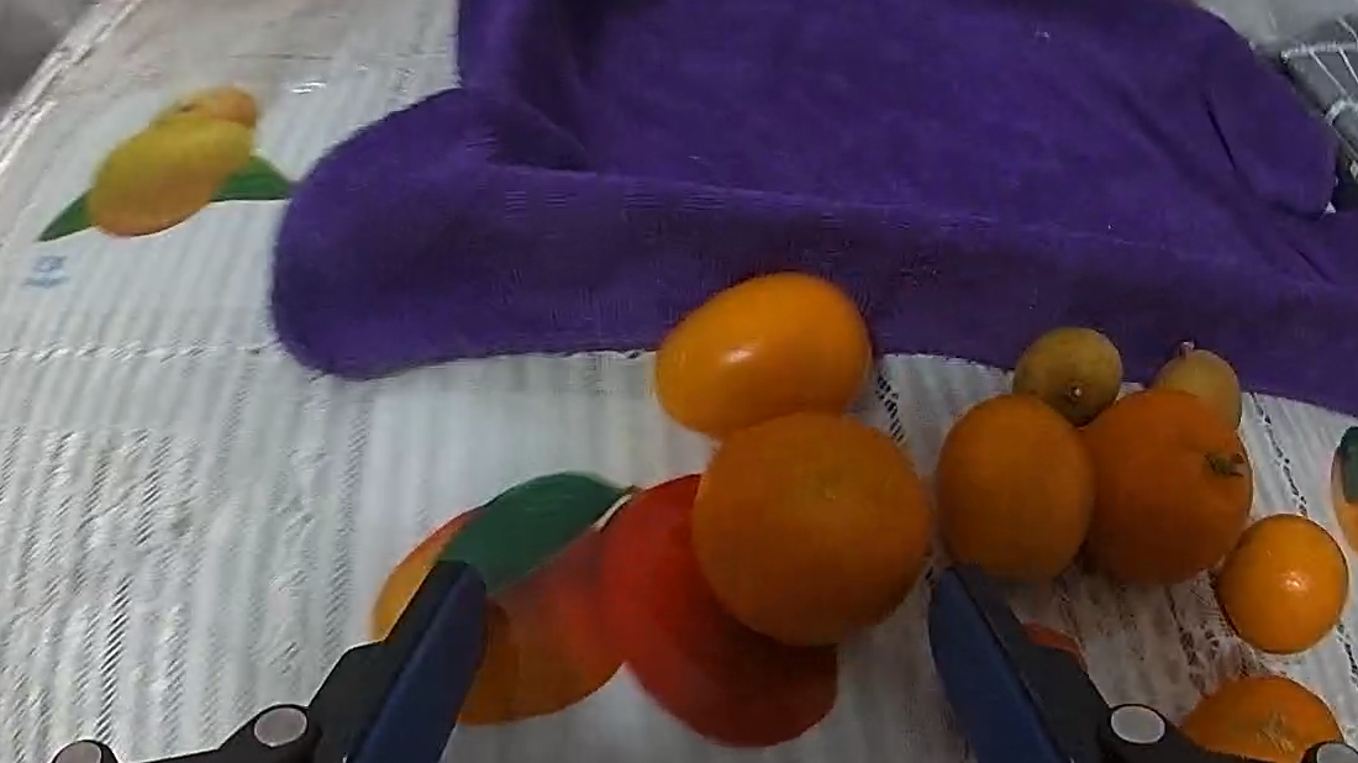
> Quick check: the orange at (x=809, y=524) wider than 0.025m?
yes
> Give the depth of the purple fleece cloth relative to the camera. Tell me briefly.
Roughly 0.215m from the viewpoint.
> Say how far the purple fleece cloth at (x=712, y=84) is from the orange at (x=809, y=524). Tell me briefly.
It comes to 0.150m.
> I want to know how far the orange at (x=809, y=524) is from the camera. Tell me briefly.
Estimated at 0.113m.
